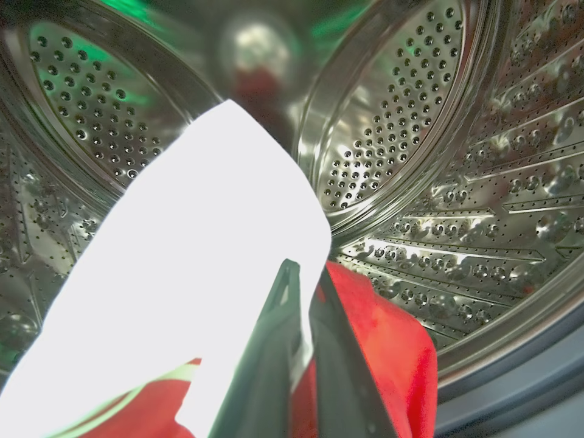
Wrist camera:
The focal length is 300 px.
proximity winner point x=535, y=371 vs point x=336, y=56	point x=535, y=371
farther from viewpoint point x=583, y=365 vs point x=466, y=104	point x=466, y=104
depth reading for point x=239, y=82	27.5 cm
